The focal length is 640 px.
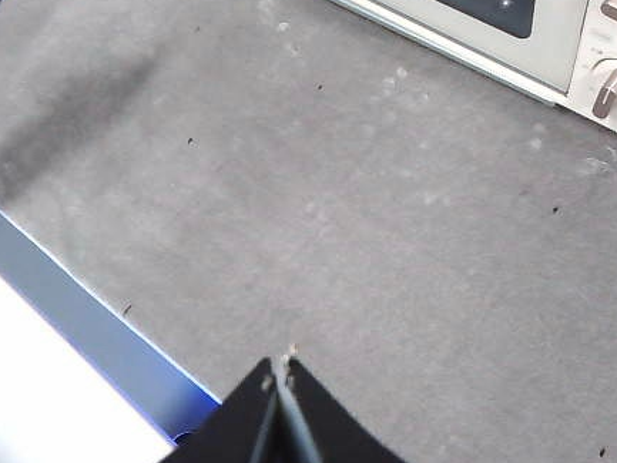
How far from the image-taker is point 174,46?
61.2 centimetres

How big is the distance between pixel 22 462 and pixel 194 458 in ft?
1.466

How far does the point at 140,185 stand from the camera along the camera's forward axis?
0.553 m

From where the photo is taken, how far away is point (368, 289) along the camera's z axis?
0.470 metres

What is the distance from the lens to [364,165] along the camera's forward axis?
0.515 meters

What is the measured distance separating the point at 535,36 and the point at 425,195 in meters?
0.131

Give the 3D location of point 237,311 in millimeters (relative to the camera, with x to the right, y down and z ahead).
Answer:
(-54, 61, 485)

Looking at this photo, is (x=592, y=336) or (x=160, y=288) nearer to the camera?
(x=592, y=336)

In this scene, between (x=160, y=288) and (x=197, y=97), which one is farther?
(x=197, y=97)

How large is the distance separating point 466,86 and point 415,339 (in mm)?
213

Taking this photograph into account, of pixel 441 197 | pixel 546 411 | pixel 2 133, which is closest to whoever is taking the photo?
pixel 546 411

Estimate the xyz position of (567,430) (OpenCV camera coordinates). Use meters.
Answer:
(0.160, 0.124, 0.405)

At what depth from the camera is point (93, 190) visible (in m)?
0.561

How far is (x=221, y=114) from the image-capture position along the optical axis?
1.858ft

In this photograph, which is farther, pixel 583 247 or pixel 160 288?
pixel 160 288

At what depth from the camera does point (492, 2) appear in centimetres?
44.2

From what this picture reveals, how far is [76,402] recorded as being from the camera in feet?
1.563

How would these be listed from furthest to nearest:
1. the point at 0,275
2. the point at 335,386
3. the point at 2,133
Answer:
the point at 2,133 > the point at 0,275 > the point at 335,386

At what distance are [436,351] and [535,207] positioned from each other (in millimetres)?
127

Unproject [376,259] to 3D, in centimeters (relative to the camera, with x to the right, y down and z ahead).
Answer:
(5.1, 2.1, 47.9)

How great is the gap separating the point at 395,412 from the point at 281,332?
0.326 ft

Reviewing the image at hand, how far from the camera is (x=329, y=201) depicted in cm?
50.8

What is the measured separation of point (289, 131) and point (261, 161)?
0.036m
